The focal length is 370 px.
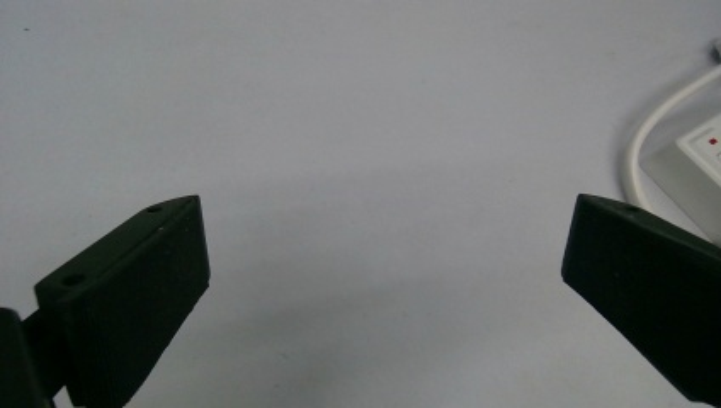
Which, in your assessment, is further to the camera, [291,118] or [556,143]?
[556,143]

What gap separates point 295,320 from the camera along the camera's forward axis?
15.0cm

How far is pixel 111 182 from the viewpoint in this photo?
163 millimetres

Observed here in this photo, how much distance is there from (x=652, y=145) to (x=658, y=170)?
0.030 metres

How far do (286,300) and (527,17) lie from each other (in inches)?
10.68

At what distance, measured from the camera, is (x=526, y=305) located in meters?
0.171

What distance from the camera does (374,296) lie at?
0.526 ft

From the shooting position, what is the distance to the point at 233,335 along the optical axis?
14.4 cm

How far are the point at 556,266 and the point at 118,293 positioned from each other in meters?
0.186

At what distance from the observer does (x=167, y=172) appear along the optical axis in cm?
17.0

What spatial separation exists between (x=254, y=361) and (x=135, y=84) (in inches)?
5.97

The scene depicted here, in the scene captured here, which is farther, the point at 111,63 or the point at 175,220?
the point at 111,63

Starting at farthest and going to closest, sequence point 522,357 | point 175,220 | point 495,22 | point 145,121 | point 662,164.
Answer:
point 495,22 > point 662,164 > point 145,121 > point 522,357 > point 175,220

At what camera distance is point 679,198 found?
21.4cm

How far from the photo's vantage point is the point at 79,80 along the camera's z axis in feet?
0.605

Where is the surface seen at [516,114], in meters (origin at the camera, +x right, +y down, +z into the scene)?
(0.096, -0.056, 0.228)

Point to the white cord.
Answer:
(657, 119)

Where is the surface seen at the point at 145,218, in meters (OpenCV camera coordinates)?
(-0.045, 0.003, 0.077)
